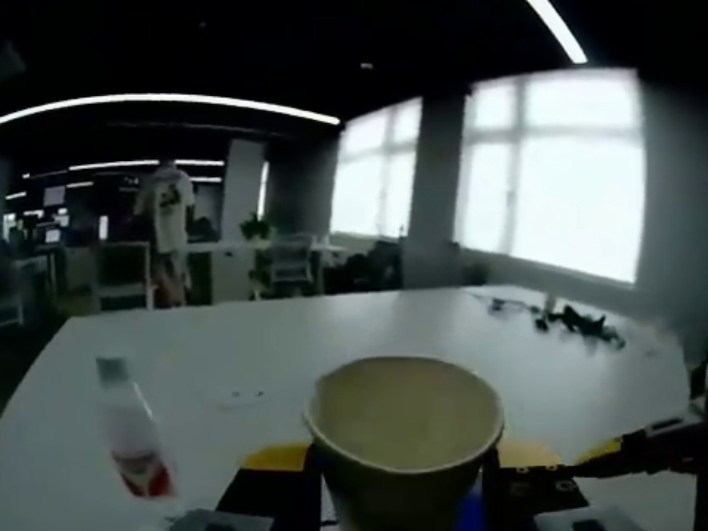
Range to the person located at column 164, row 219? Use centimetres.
approx. 213.9 cm
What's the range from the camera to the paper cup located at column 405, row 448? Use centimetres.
approx. 11.5 cm
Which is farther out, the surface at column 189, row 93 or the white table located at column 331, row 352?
the surface at column 189, row 93
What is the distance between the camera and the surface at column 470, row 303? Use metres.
approx. 1.195 m
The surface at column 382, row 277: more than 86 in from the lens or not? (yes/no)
yes
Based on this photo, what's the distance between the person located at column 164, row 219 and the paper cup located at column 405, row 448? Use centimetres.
approx. 257.6 cm
